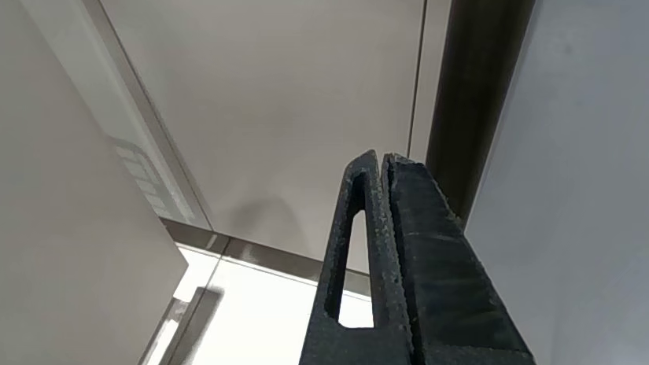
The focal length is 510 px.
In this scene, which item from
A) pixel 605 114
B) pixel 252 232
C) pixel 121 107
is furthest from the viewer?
pixel 252 232

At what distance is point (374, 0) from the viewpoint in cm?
40.5

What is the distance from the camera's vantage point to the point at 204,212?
84.2 cm

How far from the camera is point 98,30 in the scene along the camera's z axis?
54.9 cm

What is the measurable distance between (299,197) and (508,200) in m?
0.335

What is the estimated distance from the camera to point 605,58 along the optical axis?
0.932 ft

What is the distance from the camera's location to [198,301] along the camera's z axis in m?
0.936

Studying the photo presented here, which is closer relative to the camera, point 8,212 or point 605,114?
point 605,114

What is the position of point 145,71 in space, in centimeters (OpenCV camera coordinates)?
(-20.2, -12.5, 57.9)

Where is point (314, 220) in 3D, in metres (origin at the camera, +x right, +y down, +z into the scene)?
(-0.016, 0.055, 0.733)

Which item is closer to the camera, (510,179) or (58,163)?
(510,179)

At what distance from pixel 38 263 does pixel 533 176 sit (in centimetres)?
50.2

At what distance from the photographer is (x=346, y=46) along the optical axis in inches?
17.79

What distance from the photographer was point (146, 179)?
2.672 feet

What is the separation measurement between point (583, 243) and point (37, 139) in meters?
0.518

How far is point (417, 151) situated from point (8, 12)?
39.5 centimetres

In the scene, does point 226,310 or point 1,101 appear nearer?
point 1,101

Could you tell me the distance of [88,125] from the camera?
0.571 meters

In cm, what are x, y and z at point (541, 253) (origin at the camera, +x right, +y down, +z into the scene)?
(19.9, 6.5, 45.8)

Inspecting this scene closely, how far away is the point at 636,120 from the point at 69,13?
21.11 inches

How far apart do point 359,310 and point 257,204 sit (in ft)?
0.955

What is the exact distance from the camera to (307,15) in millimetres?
438

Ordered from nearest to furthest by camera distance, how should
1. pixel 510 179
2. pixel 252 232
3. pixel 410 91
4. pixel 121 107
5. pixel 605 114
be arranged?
pixel 605 114, pixel 510 179, pixel 410 91, pixel 121 107, pixel 252 232
